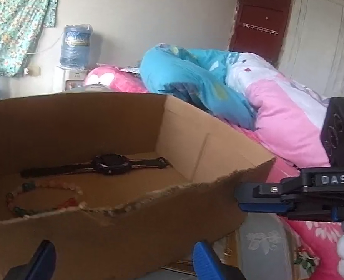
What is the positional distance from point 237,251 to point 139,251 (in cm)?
15.7

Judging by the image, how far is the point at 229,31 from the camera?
9.800ft

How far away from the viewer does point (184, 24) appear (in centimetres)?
253.2

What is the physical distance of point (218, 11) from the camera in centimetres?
274.0

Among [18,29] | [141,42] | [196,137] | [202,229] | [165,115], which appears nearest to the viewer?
[202,229]

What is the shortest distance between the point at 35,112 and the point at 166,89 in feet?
1.28

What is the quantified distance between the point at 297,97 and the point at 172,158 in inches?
16.03

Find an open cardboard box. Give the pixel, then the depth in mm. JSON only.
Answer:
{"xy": [68, 127], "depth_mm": 302}

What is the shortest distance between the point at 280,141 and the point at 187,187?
1.610ft

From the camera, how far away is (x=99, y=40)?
6.783 ft

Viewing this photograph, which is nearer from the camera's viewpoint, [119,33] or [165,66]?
[165,66]

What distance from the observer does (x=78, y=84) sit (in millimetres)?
1928

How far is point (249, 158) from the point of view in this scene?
28.6cm

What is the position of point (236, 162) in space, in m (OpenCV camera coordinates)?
(0.085, 0.026, 0.302)

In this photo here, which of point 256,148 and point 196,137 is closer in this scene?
point 256,148

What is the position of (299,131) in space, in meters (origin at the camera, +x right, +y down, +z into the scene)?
(0.318, -0.035, 0.528)

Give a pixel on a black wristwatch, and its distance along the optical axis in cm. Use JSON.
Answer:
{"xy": [108, 164], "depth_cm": 33.1}

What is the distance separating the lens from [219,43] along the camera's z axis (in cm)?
297.5

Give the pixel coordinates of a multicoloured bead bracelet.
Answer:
(44, 198)

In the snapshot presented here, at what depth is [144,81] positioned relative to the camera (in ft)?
2.27
